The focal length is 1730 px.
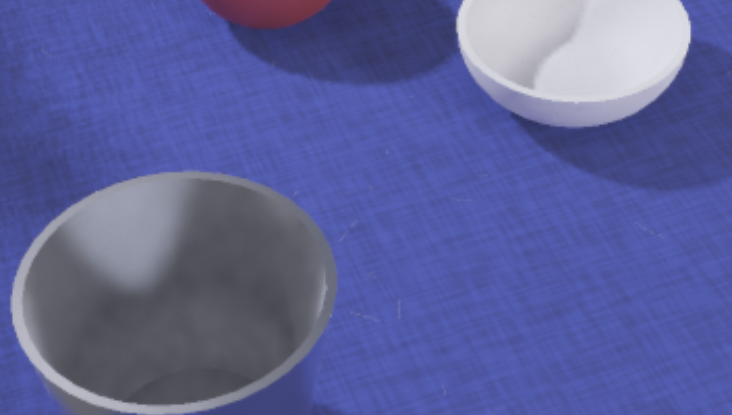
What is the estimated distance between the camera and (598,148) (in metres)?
0.622

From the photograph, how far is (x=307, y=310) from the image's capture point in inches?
19.81

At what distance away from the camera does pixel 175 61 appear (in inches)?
26.06

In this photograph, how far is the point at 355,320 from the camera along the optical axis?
0.567m

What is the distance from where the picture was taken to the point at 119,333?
529 mm

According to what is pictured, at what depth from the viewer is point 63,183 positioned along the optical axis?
0.616 metres

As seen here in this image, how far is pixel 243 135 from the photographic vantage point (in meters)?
0.631

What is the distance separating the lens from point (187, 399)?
0.540 meters

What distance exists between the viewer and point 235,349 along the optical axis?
1.778 ft
